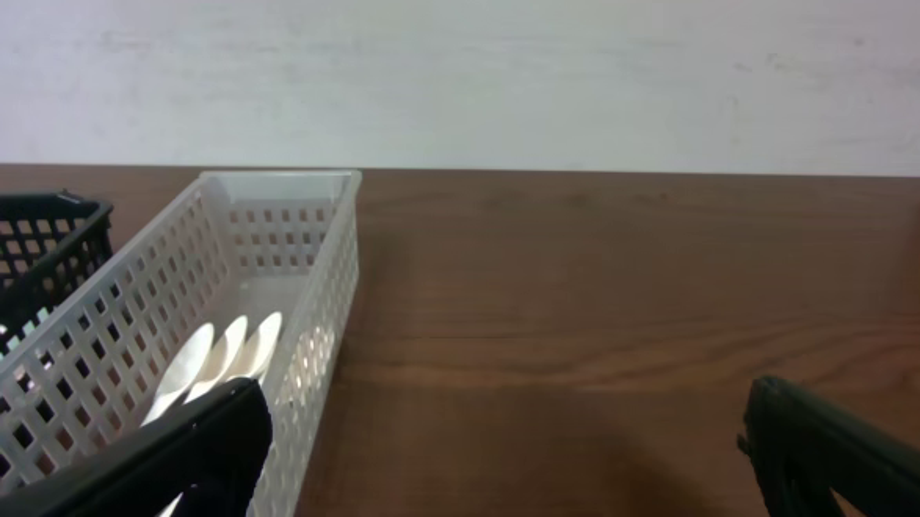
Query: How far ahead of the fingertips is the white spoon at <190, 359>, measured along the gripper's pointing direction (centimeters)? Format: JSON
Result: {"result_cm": 18.6}
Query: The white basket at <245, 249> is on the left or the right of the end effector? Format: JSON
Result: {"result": "left"}
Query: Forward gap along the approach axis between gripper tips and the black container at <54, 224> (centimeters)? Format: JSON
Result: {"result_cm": 24.8}
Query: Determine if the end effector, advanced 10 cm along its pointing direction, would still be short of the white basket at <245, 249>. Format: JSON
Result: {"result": true}
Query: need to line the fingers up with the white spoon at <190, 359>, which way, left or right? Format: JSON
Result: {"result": "left"}
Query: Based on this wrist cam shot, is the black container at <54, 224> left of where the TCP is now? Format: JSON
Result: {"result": true}
